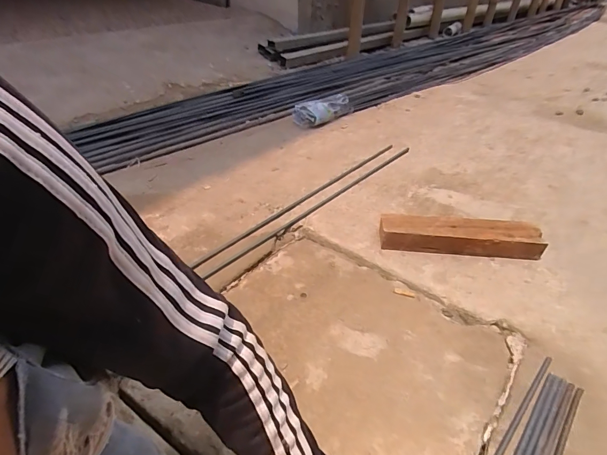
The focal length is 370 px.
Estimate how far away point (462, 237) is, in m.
0.782
